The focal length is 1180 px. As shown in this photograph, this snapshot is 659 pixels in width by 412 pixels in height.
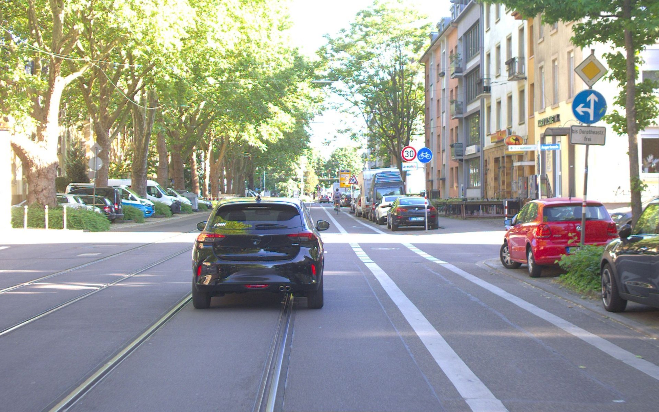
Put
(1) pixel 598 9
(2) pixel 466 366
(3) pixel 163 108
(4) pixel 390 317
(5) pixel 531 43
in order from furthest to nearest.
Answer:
1. (3) pixel 163 108
2. (5) pixel 531 43
3. (1) pixel 598 9
4. (4) pixel 390 317
5. (2) pixel 466 366

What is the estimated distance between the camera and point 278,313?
49.2 feet

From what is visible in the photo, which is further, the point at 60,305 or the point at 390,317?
the point at 60,305

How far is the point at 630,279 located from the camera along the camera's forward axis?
15000mm

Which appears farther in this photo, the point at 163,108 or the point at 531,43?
the point at 163,108

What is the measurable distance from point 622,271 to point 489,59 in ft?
198

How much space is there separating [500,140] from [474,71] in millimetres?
11149

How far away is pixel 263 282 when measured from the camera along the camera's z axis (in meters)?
14.2

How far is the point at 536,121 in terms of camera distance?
190 feet

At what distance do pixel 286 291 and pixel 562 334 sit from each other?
340 cm

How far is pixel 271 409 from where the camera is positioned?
861cm

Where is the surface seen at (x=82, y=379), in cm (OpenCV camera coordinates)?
(-203, 147, 978)

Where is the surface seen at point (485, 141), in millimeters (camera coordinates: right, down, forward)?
(10261, -3889, 76207)

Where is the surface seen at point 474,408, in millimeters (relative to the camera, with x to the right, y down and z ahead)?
(1058, 1476, 8441)

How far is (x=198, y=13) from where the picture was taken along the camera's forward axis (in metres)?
46.3

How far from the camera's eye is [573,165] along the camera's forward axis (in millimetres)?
45748

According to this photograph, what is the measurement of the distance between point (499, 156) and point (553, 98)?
19.7m

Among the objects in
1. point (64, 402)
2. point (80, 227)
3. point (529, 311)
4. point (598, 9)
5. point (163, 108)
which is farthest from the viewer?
point (163, 108)

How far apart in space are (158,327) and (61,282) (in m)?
7.56

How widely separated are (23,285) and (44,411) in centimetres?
1249

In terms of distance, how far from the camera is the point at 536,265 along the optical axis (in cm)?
2211

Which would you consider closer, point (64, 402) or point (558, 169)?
point (64, 402)

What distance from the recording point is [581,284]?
18849mm
